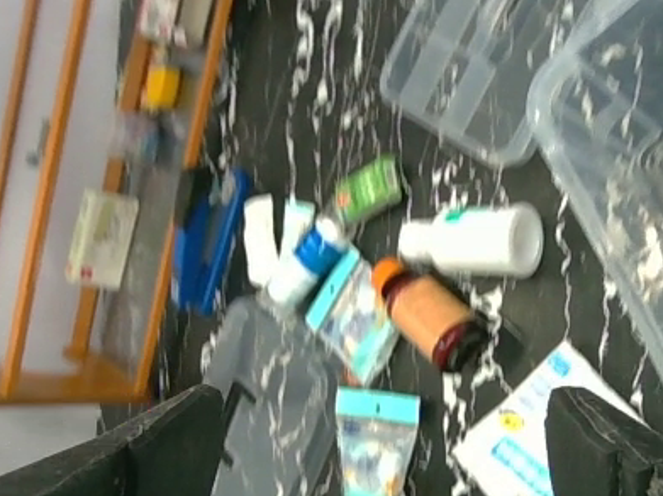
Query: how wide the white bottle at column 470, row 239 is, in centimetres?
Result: I'd say 4.2 cm.
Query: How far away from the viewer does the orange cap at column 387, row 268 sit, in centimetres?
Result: It's roughly 49.5 cm from the lens.
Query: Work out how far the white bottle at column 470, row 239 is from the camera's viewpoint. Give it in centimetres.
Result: Estimated at 43.3 cm.
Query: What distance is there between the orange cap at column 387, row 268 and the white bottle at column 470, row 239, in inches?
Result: 3.4 in or so.
